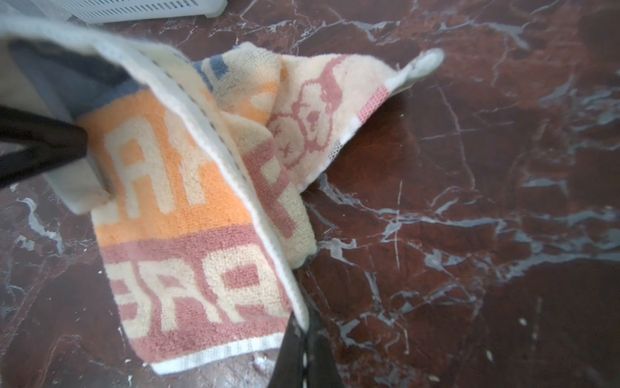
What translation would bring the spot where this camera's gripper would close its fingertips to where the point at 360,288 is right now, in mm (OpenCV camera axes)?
(31, -6, 16)

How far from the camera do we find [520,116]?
0.375 ft

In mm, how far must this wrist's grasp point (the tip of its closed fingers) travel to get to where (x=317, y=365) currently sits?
30

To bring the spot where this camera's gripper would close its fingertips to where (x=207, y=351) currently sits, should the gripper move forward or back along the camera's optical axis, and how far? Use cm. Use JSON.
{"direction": "forward", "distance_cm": 1.9}

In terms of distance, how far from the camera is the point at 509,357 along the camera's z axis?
8.7 cm

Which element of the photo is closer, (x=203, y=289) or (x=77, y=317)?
(x=203, y=289)

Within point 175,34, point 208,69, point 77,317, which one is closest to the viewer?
point 208,69

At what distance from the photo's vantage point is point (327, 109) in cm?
12.7

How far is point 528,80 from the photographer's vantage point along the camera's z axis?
11.9 cm

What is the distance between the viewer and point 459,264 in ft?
0.332

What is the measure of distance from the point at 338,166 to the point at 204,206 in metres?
0.080

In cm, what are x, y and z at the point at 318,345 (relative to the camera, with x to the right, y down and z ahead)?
(0.6, 4.6, 7.2)

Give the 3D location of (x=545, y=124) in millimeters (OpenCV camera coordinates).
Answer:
(123, -33, 109)

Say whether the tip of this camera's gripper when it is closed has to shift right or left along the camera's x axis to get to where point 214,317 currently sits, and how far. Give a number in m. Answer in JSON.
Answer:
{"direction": "left", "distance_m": 0.043}

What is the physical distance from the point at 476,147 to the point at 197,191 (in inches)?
5.59

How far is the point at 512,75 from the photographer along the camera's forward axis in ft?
0.402

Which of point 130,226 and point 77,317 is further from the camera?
point 77,317

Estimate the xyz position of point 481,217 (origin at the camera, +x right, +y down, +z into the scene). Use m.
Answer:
(0.087, 0.010, 0.105)

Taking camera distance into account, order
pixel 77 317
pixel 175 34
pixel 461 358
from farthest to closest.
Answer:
pixel 175 34, pixel 77 317, pixel 461 358

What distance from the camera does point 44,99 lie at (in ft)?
0.301

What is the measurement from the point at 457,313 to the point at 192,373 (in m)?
0.139

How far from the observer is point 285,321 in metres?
0.099

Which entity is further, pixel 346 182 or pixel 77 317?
pixel 77 317

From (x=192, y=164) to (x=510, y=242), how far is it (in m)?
0.146

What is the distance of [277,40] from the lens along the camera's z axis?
19.5cm

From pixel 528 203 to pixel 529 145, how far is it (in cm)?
2.9

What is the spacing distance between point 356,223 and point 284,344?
68 millimetres
